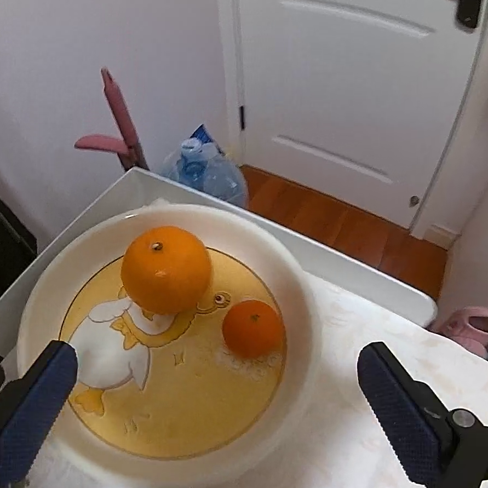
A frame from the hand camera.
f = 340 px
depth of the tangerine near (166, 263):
20.4 centimeters.
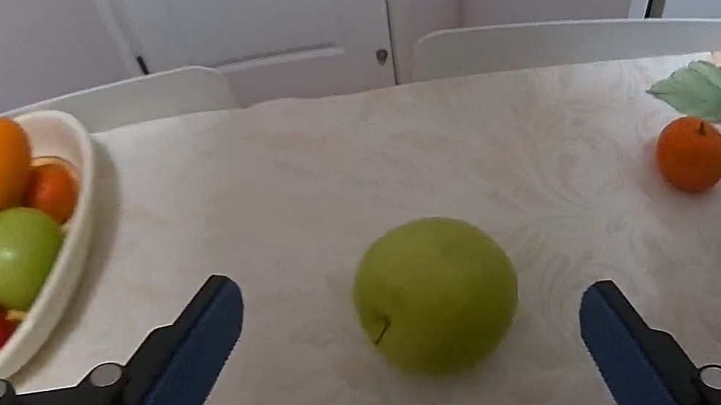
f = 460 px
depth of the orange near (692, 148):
18.3 centimeters.
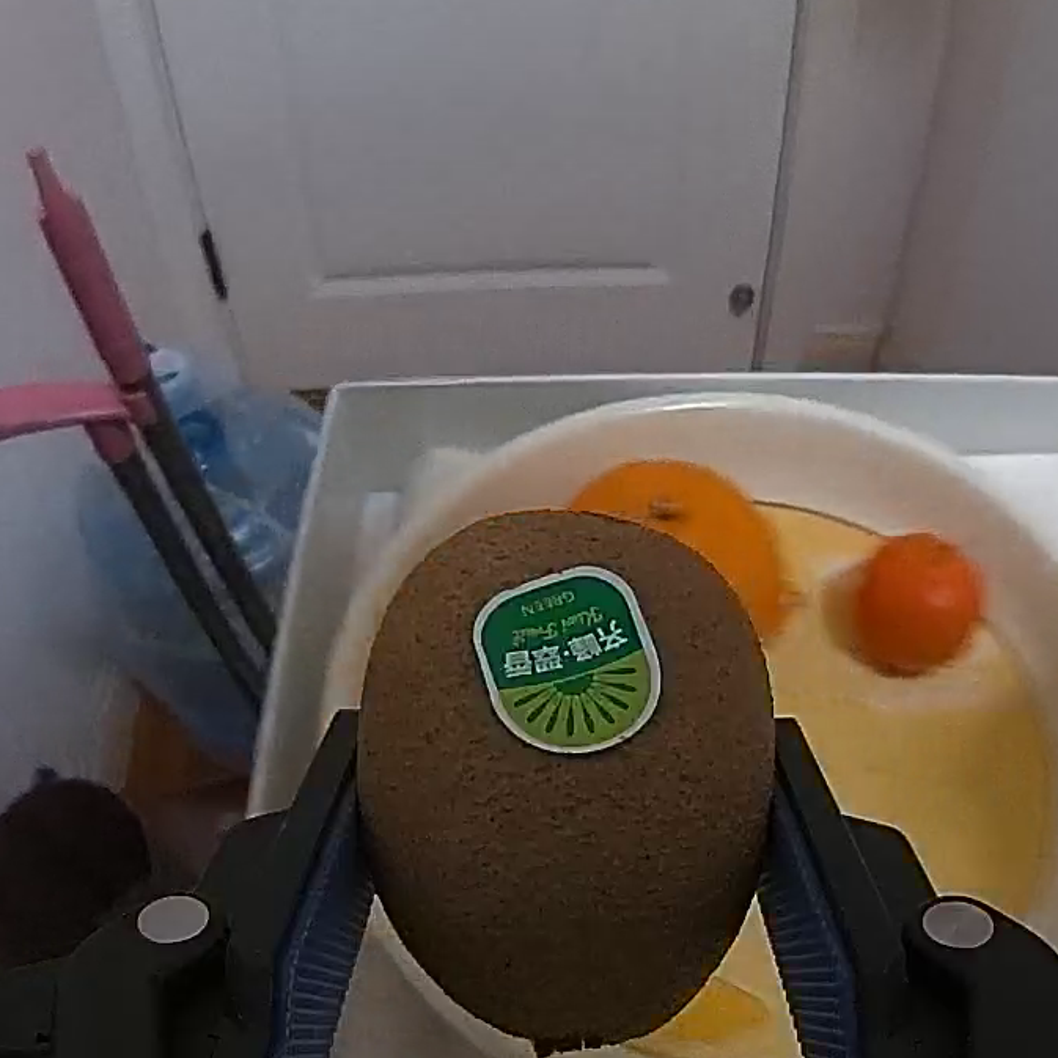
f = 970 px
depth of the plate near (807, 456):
27.5 centimeters.
